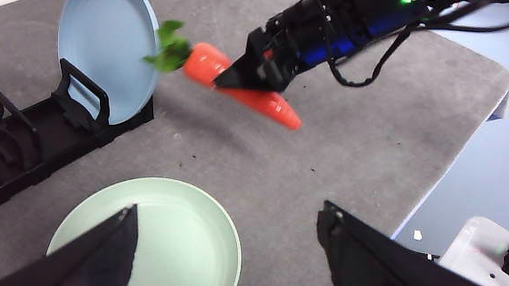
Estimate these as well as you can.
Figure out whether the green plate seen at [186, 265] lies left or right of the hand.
left
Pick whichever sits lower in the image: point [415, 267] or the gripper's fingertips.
point [415, 267]
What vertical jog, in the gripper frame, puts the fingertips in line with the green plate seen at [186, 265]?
8.6 inches down
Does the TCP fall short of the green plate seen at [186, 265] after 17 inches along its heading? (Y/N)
N
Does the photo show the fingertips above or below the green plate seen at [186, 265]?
above
